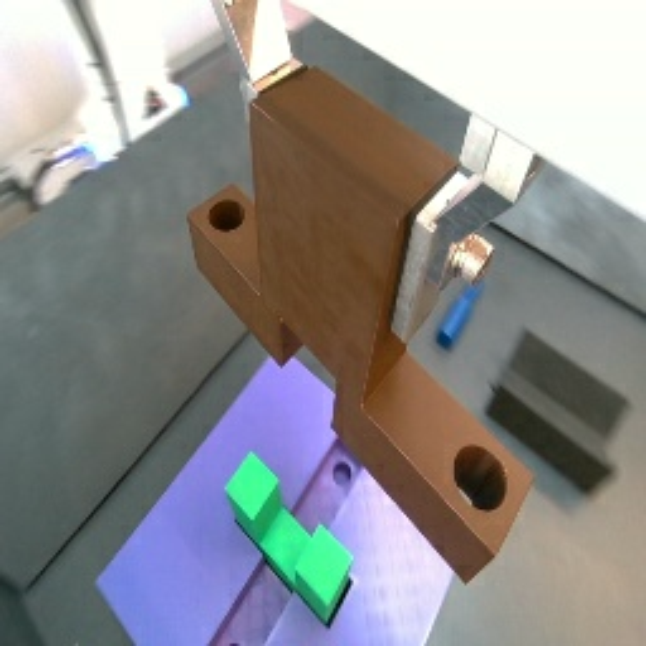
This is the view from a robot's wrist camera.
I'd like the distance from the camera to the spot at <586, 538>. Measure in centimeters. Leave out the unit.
38.6

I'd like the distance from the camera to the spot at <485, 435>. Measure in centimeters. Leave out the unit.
16.1

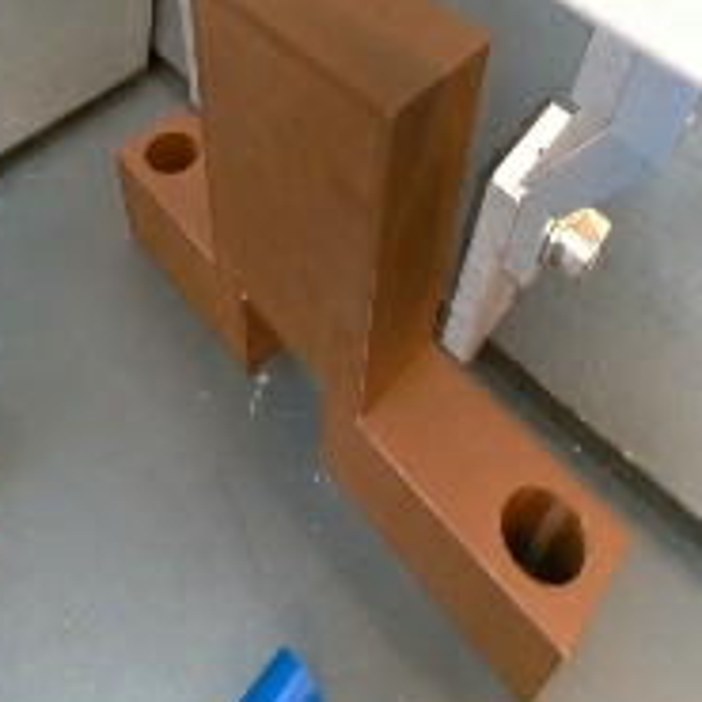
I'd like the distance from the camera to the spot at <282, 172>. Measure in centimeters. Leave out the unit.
13.3

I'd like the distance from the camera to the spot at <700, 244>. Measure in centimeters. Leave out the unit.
17.6

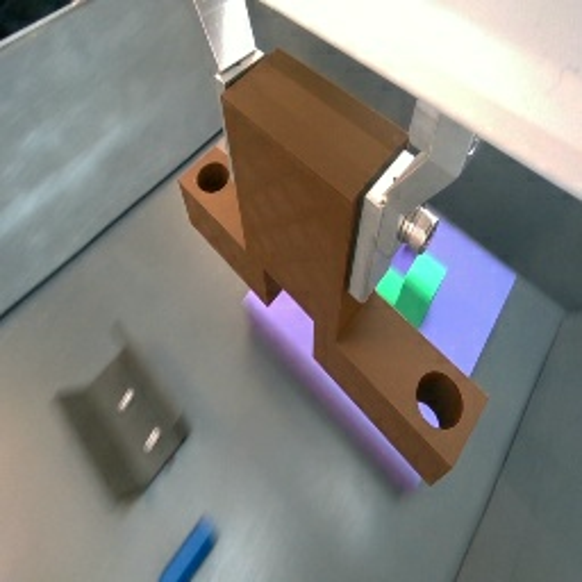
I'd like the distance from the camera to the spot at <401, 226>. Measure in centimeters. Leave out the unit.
10.3

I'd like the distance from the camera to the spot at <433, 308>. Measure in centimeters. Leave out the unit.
40.2

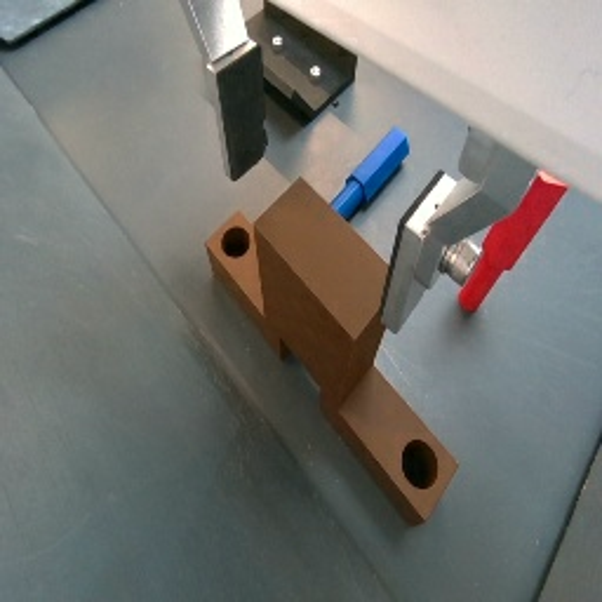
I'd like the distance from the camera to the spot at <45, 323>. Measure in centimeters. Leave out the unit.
18.1

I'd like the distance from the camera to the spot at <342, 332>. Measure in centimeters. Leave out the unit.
14.6

